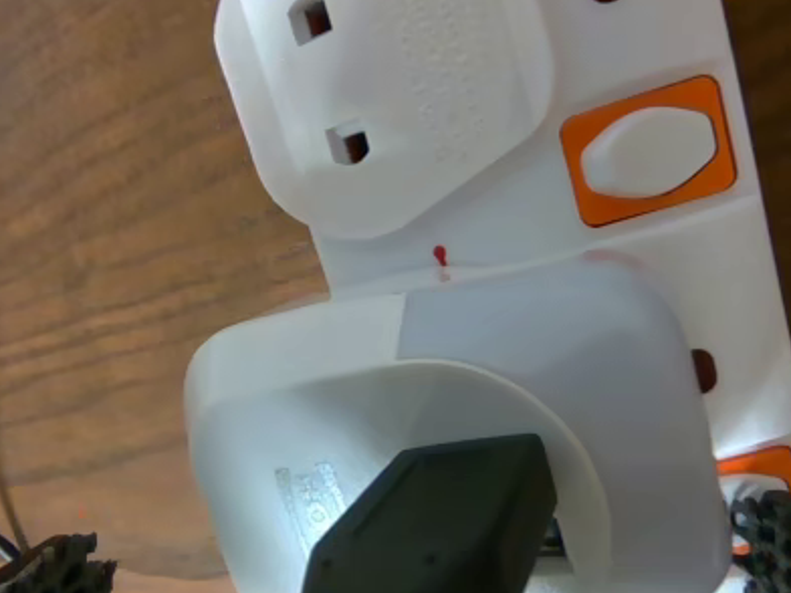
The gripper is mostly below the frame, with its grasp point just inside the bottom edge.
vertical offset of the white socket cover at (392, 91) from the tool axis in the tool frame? 6.3 cm up
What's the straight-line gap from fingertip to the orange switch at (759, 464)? ~5.7 cm
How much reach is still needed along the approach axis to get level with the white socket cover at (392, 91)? ~2.9 cm
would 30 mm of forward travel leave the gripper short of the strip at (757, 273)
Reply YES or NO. NO
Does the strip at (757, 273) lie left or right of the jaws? right
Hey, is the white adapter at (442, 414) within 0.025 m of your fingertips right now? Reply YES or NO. NO
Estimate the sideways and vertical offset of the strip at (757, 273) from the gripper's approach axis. 5.0 cm right, then 4.1 cm up
